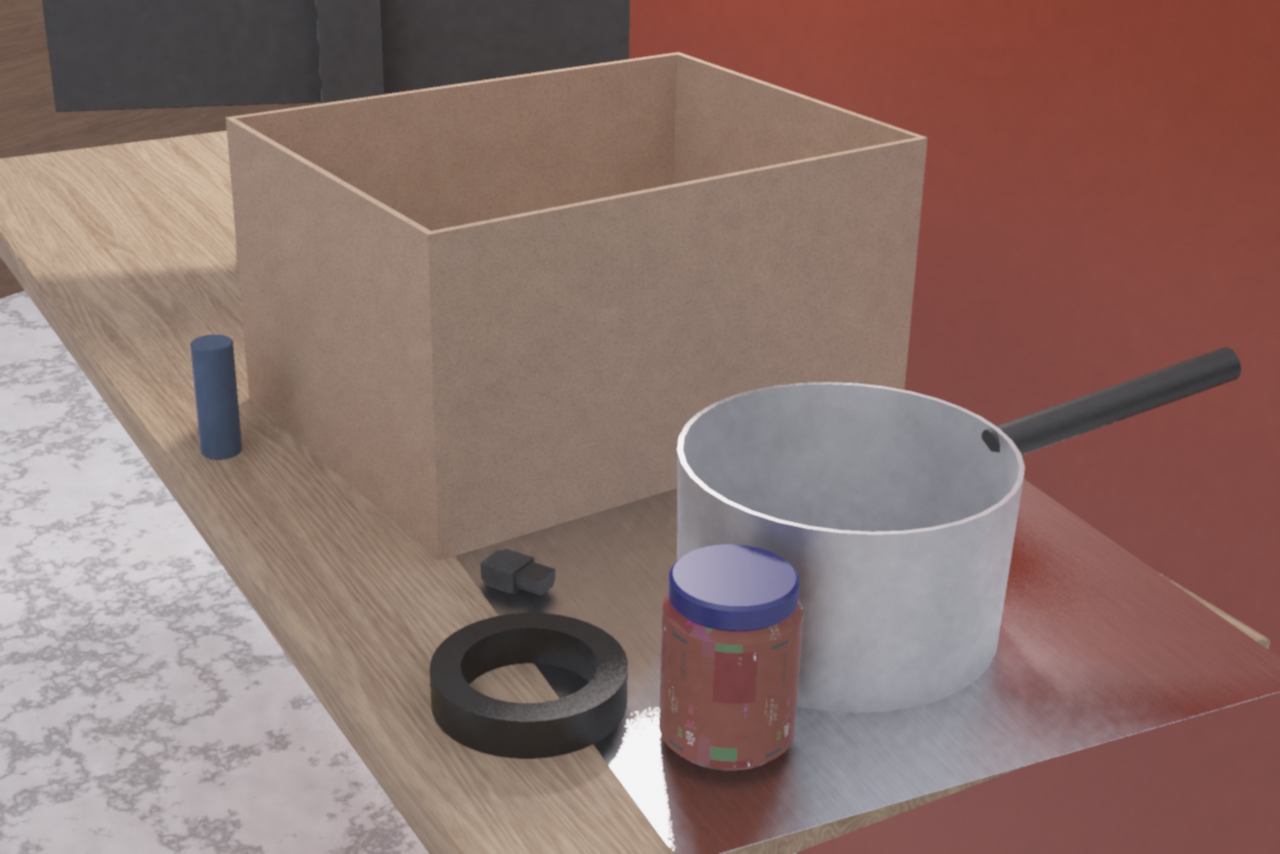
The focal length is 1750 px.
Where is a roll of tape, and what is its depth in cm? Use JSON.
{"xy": [529, 720], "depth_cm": 92.2}
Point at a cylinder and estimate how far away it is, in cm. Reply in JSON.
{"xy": [216, 396], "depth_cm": 122.6}
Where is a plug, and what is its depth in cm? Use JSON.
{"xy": [516, 573], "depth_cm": 108.2}
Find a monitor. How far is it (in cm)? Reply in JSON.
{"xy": [311, 48], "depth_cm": 157.0}
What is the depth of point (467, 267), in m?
1.053
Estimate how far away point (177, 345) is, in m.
1.436
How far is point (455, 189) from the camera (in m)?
1.377
